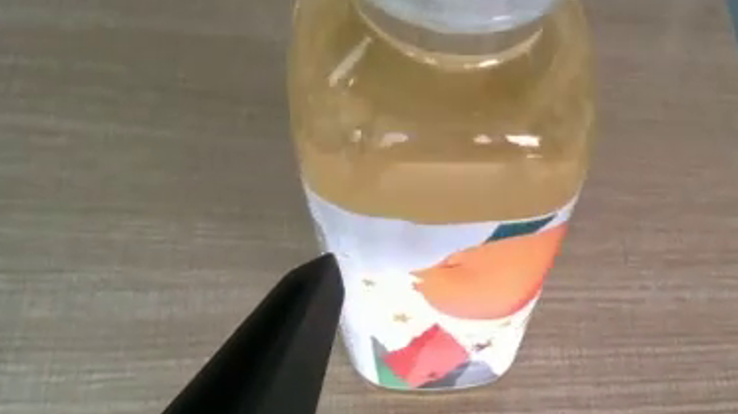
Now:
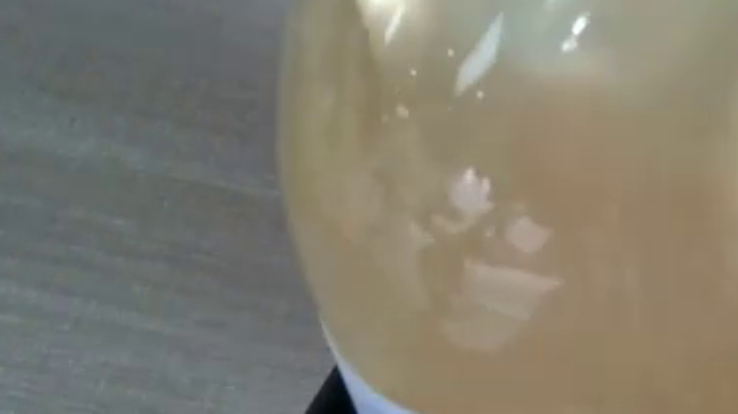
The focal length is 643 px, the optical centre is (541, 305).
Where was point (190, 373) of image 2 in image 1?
[190, 160]
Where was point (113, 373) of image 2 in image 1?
[139, 166]
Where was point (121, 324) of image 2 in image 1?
[135, 135]
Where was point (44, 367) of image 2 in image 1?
[94, 167]
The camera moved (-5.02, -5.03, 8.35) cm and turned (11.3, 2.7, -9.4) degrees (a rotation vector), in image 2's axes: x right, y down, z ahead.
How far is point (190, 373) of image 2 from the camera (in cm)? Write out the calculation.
Match in image 1: (190, 160)
Lens distortion: small
Without the rotation = (190, 160) rotated by (-11.3, -2.7, 9.4) degrees = (180, 230)
Parallax in y = 230 − 373 = -143 px
Pixels from centre = 230 − 305 = -75 px
Depth = (focal length × move down − pixels from centre × move ahead) ÷ parallax = (643 × (-5.03) − (-75) × 8.35) ÷ (-143) = (-3234.29 − (-626.25)) ÷ (-143) = -2608.04 ÷ (-143) = 18.2 cm
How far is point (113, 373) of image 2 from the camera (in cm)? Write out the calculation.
Match in image 1: (139, 166)
Lens distortion: small
Without the rotation = (139, 166) rotated by (-11.3, -2.7, 9.4) degrees = (128, 227)
Parallax in y = 227 − 373 = -146 px
Pixels from centre = 227 − 305 = -78 px
Depth = (focal length × move down − pixels from centre × move ahead) ÷ parallax = (643 × (-5.03) − (-78) × 8.35) ÷ (-146) = (-3234.29 − (-651.3)) ÷ (-146) = -2582.99 ÷ (-146) = 17.7 cm
